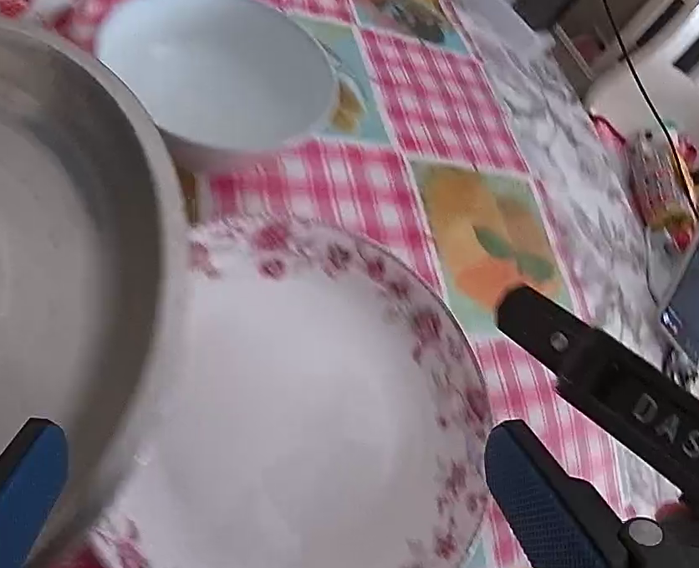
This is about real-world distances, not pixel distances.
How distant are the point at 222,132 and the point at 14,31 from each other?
0.353 feet

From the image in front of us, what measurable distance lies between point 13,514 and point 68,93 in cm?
15.5

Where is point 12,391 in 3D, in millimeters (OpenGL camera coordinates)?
(-110, -37, -141)

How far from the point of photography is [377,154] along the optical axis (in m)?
0.306

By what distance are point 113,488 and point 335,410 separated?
0.385ft

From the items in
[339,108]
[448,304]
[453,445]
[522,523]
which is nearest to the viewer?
[522,523]

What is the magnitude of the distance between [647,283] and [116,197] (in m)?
0.420

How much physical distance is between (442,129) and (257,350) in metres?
0.219

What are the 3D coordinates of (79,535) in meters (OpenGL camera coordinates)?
(-0.068, -0.067, -0.109)

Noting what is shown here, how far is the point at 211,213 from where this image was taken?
0.238m

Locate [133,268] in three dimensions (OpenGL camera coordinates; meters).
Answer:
(-0.072, 0.005, -0.160)

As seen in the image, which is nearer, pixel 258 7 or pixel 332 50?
pixel 258 7

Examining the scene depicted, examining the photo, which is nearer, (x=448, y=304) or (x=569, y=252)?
(x=448, y=304)

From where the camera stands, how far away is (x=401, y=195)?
11.76 inches

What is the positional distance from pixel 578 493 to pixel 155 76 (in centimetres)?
23.6

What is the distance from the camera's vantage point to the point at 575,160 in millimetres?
428

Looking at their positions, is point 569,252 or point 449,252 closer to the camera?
point 449,252

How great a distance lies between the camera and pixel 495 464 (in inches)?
4.22

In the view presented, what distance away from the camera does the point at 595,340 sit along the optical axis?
133 mm

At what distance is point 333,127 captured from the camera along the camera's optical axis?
300 mm

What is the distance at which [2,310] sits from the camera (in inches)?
5.74

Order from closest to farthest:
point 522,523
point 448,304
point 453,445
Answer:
point 522,523 < point 453,445 < point 448,304

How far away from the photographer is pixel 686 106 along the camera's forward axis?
0.531 metres
